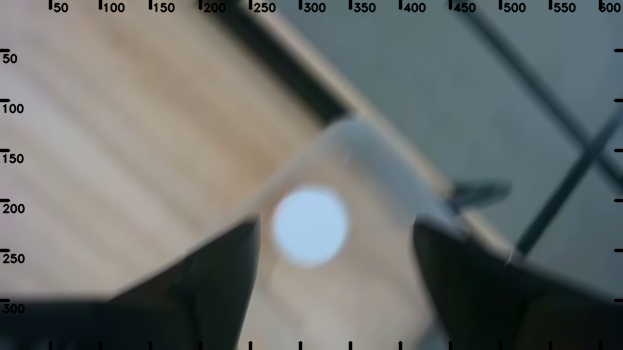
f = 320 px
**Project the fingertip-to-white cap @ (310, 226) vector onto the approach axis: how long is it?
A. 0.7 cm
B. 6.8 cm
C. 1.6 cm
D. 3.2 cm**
B

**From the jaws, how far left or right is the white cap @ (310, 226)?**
Left 1.0 cm.

